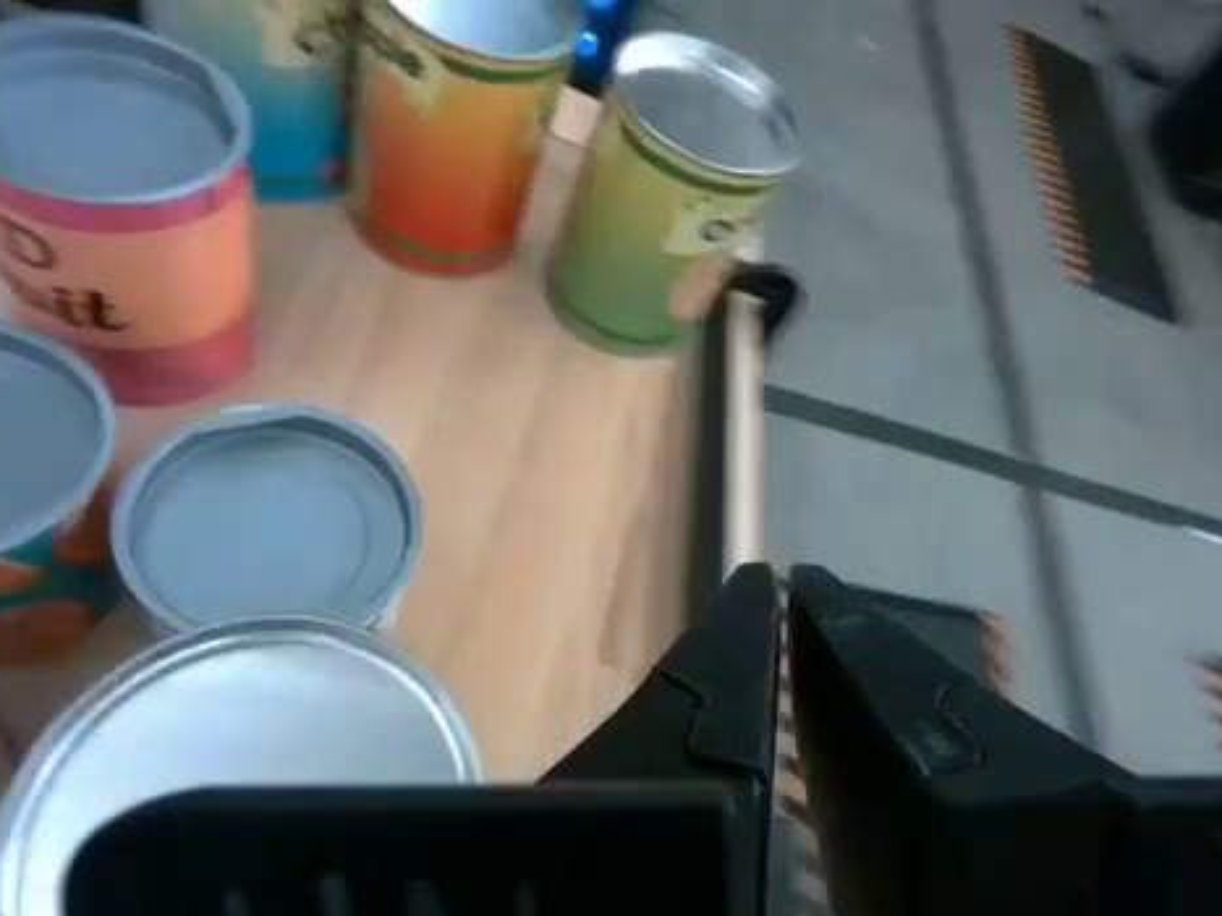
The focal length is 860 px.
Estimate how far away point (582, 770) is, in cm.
6.1
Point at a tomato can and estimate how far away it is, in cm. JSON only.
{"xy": [464, 61], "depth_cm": 25.4}
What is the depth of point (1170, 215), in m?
2.99
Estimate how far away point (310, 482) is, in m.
0.21
